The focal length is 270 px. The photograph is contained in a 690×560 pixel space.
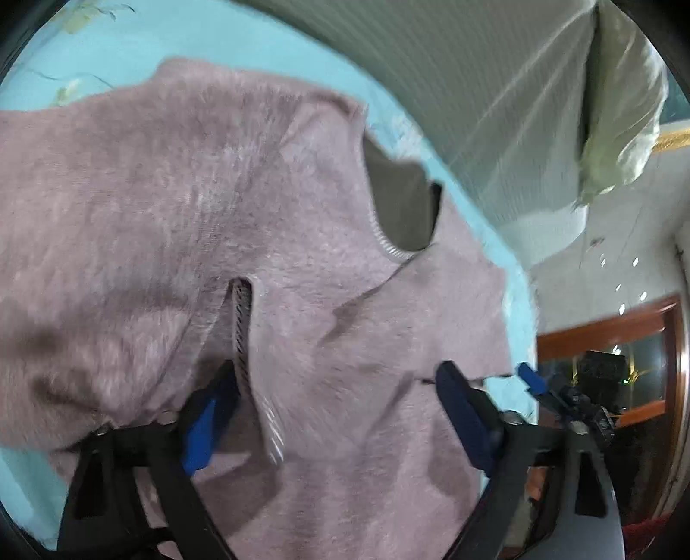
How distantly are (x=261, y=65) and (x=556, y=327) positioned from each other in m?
1.654

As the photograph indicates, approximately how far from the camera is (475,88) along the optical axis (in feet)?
0.623

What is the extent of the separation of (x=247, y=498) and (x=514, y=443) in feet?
0.366

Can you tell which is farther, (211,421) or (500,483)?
(211,421)

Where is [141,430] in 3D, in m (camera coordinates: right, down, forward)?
(-0.056, 0.040, 0.051)

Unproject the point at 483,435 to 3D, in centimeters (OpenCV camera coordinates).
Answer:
(4.2, 4.3, 6.1)

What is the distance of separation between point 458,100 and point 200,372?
0.319 metres

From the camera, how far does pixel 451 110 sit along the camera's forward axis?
0.735 feet

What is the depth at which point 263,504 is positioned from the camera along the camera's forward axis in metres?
0.091

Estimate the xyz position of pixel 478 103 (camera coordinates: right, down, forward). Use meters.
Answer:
(0.150, -0.202, 0.208)

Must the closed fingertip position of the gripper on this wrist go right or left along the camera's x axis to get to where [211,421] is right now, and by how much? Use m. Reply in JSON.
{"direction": "left", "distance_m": 0.041}

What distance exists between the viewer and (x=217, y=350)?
0.358 feet

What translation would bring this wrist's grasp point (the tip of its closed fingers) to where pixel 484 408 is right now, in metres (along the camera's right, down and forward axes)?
(0.046, 0.003, -0.061)

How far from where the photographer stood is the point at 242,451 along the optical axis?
9.7 centimetres

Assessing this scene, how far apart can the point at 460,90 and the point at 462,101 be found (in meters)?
0.016

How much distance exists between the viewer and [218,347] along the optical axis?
0.109 metres

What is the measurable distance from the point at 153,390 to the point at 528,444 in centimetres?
12.8

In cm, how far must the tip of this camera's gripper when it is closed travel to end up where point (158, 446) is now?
9.5

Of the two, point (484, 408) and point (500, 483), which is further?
point (484, 408)

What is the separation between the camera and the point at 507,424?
6.0 centimetres

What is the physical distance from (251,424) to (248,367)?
2.8 centimetres

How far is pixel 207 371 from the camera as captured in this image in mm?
102

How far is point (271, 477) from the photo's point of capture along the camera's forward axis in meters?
0.099

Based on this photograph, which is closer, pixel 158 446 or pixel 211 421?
pixel 158 446
